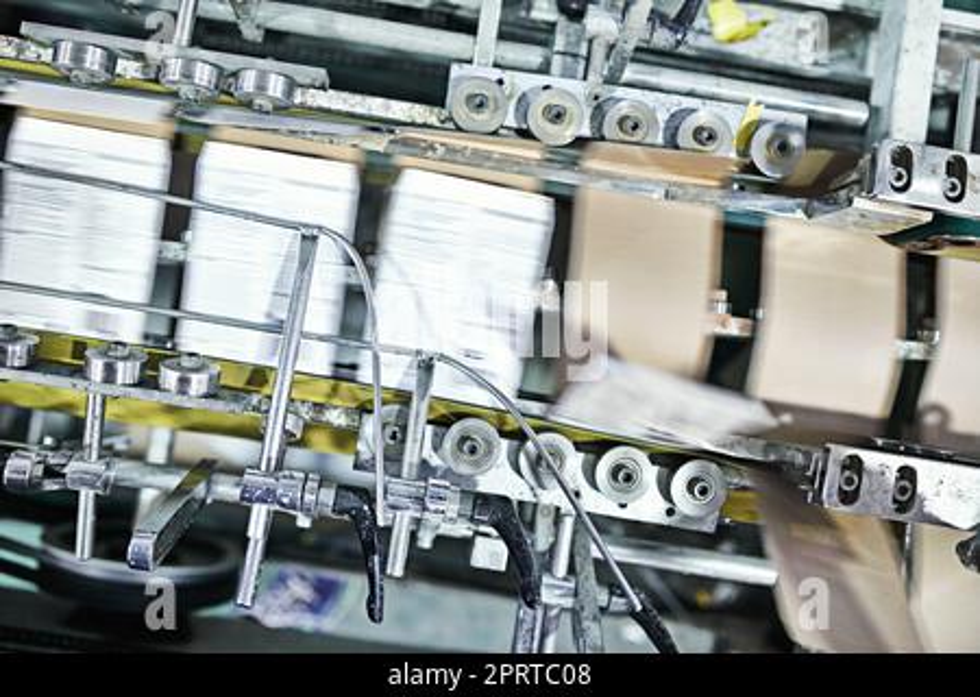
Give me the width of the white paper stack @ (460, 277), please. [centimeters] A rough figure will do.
It's about 10cm across.
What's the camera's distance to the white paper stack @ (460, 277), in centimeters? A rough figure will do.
91cm or so.
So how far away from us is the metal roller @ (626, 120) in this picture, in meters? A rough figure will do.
It's 0.90m away.
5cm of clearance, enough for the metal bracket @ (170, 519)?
yep
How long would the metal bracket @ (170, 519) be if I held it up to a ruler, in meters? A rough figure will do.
I'd say 0.08m.
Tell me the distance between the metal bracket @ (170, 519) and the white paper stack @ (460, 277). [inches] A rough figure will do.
approx 9in
